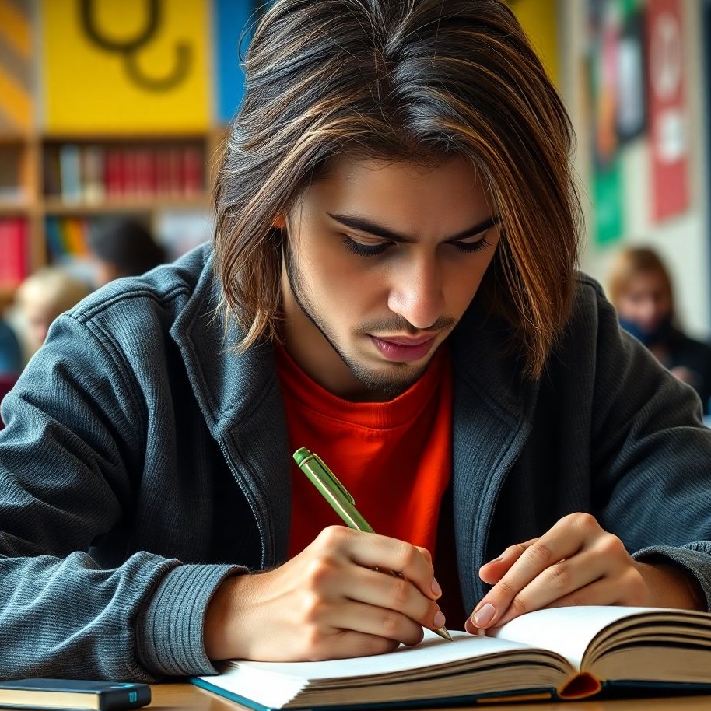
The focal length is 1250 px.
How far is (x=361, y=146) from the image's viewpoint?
1.16m

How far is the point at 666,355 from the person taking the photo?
4494 millimetres

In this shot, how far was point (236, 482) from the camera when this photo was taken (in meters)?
1.27

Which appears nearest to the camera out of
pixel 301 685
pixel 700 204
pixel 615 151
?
pixel 301 685

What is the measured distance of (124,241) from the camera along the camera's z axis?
408 cm

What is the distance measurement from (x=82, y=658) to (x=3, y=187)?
632 cm

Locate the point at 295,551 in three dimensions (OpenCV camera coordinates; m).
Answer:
(-0.06, 0.20, 1.31)

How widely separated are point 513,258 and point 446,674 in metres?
0.58

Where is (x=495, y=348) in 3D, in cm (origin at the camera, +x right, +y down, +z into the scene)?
(15, -1, 135)

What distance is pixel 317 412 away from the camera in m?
1.32

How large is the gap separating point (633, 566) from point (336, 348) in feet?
1.25

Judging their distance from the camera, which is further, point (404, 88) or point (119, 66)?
point (119, 66)

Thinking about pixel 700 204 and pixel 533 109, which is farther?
pixel 700 204

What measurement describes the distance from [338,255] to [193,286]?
0.24 m

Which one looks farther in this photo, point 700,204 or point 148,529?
point 700,204

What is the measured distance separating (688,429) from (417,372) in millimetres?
301

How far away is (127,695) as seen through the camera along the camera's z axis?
815 millimetres

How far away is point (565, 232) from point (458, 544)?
34cm

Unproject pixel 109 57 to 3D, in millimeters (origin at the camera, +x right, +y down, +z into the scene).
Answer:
(-1355, -1642, 6885)

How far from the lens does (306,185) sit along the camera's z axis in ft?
3.95

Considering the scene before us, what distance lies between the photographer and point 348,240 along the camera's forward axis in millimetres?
1176

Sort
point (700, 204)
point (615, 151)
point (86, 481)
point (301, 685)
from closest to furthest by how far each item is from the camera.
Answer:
point (301, 685) < point (86, 481) < point (700, 204) < point (615, 151)

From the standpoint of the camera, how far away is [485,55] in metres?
1.19
